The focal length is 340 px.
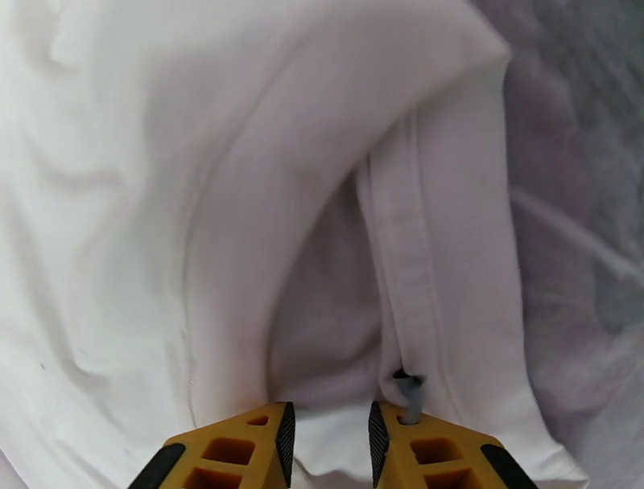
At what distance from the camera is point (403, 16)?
0.068 meters

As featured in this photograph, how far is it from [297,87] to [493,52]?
51 mm

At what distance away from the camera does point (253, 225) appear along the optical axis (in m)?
0.083

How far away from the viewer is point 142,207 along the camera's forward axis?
88 mm

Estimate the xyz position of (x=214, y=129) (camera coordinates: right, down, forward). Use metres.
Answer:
(-0.030, -0.030, 0.081)

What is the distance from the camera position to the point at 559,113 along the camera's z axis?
68mm

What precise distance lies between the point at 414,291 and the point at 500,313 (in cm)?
2.5

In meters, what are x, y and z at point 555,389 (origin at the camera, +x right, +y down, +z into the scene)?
(0.072, 0.046, 0.082)

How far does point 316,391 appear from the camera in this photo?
0.090 metres

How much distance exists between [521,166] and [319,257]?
56 millimetres

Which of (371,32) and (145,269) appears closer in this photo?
(371,32)

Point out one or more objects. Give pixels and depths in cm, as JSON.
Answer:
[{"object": "shirt", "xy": [241, 201], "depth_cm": 8.2}, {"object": "small grey tag", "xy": [410, 389], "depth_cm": 8.3}]

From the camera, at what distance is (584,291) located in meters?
0.076

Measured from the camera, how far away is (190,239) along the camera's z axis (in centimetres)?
8.7

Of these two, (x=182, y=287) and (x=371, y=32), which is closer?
(x=371, y=32)

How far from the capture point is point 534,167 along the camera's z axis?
73mm
